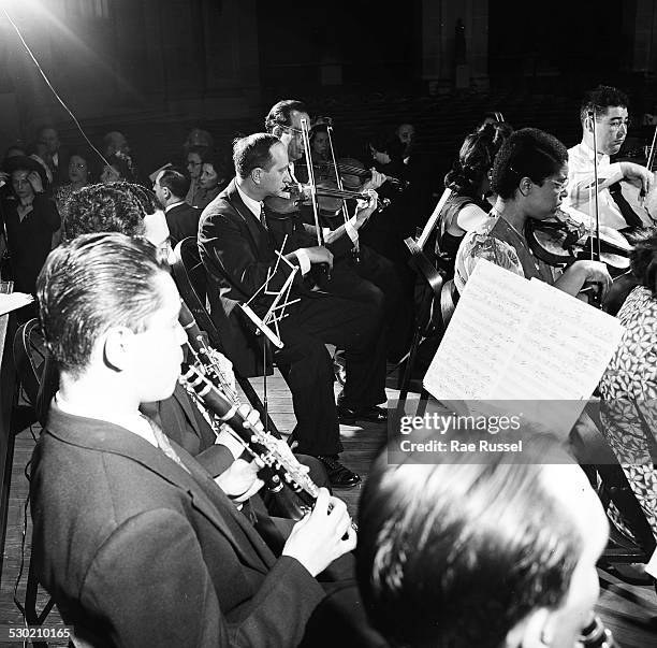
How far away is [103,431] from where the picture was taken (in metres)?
1.28

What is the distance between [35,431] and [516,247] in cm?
260

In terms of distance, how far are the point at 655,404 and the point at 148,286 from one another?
129cm

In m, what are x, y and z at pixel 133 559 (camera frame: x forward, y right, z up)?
(1.16, -0.29, -0.35)

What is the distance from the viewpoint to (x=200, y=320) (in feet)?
9.77

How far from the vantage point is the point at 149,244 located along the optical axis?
153 cm

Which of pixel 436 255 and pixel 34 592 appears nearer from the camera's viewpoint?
pixel 34 592

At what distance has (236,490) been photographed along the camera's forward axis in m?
1.88

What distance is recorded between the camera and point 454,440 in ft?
3.05

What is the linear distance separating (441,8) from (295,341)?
13.7 m

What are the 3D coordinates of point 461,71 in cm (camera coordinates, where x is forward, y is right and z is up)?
(1523, 259, 494)

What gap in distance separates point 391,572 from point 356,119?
11112mm

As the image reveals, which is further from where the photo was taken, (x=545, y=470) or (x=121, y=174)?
(x=121, y=174)

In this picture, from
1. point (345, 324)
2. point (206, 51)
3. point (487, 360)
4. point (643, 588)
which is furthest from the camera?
point (206, 51)

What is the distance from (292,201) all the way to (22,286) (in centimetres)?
193

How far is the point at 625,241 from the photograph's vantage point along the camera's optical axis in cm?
387

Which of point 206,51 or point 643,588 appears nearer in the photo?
point 643,588

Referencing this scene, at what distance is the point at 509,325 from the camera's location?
1.91 meters

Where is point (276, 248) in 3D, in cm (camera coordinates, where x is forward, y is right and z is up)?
(383, -26, 37)

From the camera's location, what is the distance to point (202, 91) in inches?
591

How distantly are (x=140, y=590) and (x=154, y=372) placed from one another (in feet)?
1.21

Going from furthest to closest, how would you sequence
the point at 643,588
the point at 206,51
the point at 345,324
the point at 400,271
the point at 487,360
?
the point at 206,51 > the point at 400,271 > the point at 345,324 > the point at 643,588 > the point at 487,360

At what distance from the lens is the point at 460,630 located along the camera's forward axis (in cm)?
77
